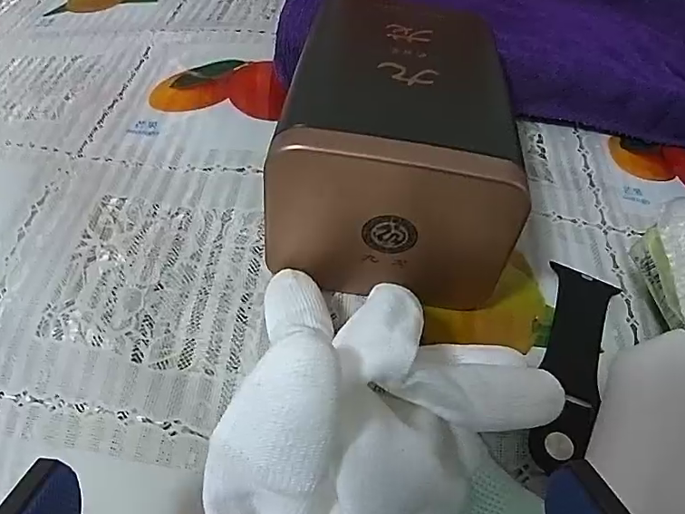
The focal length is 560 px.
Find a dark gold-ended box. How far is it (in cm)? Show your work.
Location: (391, 172)
Endpoints: (276, 130), (523, 168)
Size in pixels = sqrt((523 - 276)^2 + (168 - 130)^2) = 250 px
Physical size ≈ 7.3 cm
Distance from the camera = focal length * physical size / size in pixels = 560 * 7.3 / 250 = 16.4 cm
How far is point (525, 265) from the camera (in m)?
0.212
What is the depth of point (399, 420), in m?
0.134
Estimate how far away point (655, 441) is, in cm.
12.4
